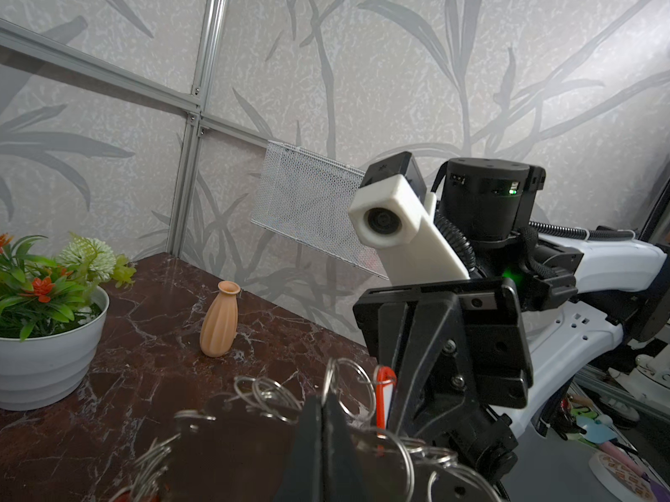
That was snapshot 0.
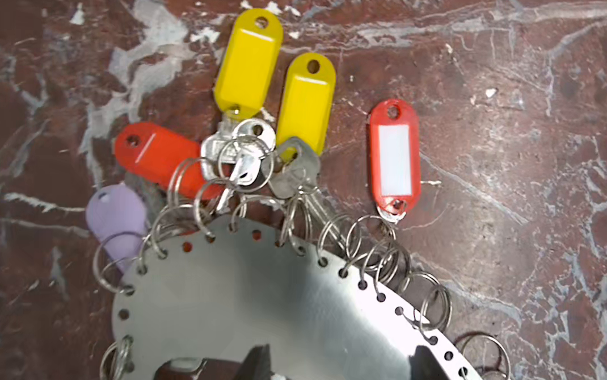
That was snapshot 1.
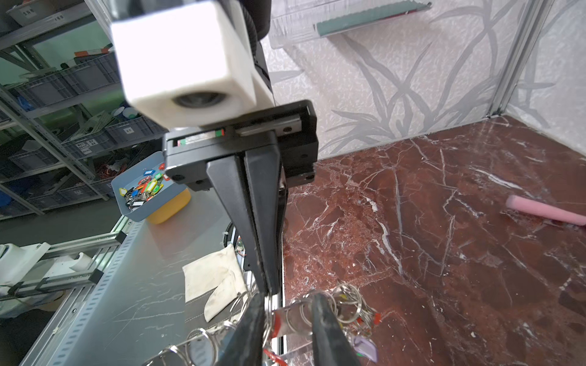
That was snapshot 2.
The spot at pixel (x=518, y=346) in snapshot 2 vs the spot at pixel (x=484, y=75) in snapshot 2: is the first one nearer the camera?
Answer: yes
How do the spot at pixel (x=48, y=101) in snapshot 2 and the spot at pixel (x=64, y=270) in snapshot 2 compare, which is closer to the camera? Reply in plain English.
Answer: The spot at pixel (x=64, y=270) in snapshot 2, it seems.
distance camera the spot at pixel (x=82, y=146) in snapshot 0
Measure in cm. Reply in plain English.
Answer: That's 50.4 cm.
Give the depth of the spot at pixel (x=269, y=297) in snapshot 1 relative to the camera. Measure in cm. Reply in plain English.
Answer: It's 16.5 cm away.
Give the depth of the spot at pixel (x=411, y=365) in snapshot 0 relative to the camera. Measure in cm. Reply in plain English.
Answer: I'd estimate 14.7 cm.
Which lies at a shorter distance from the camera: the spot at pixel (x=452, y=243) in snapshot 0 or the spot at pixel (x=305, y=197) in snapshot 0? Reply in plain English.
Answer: The spot at pixel (x=452, y=243) in snapshot 0 is closer.
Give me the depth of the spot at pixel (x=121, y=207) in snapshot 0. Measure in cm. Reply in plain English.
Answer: Somewhere near 62.6 cm.
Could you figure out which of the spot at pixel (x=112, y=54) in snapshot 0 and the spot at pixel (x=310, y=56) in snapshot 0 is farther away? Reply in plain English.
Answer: The spot at pixel (x=310, y=56) in snapshot 0 is the more distant one.
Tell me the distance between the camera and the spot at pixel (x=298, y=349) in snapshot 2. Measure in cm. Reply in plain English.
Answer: I'd say 34.1 cm.
